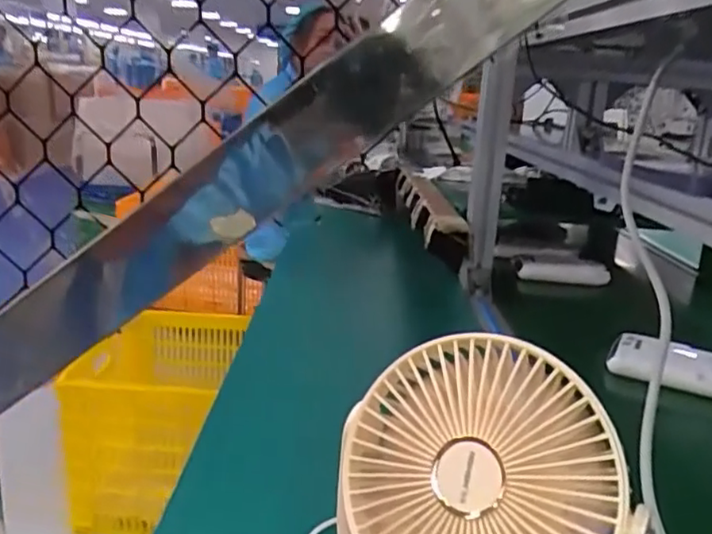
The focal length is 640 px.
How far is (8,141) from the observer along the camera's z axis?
19.9cm

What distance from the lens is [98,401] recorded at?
1337 millimetres

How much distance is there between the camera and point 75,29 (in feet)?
0.623

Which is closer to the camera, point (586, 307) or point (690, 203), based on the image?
point (690, 203)

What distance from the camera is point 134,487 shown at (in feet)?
4.567

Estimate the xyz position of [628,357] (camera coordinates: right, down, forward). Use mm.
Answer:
(311, 104, 729)

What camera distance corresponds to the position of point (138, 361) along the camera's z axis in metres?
1.767

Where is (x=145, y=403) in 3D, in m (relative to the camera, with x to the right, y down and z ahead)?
(-0.444, 0.287, 1.343)

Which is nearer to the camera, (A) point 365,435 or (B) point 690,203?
(A) point 365,435

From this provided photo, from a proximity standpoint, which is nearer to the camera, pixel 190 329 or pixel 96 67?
pixel 96 67

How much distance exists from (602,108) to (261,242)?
3.355ft

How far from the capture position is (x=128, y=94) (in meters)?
0.193

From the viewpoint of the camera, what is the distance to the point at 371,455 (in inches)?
14.20

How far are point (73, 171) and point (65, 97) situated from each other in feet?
0.076

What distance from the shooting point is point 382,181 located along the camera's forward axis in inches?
56.54

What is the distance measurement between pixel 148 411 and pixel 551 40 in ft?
3.501

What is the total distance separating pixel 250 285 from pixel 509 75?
1.669 m

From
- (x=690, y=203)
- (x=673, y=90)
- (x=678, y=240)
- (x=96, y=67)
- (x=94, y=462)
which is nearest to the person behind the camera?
(x=96, y=67)

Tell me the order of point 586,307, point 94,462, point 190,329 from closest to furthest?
1. point 586,307
2. point 94,462
3. point 190,329

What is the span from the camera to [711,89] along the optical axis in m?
0.862

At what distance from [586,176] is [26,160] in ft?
2.542

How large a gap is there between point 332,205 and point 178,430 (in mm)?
598

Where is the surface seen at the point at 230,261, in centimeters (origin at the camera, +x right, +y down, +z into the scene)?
(-44.6, -1.8, 225.7)
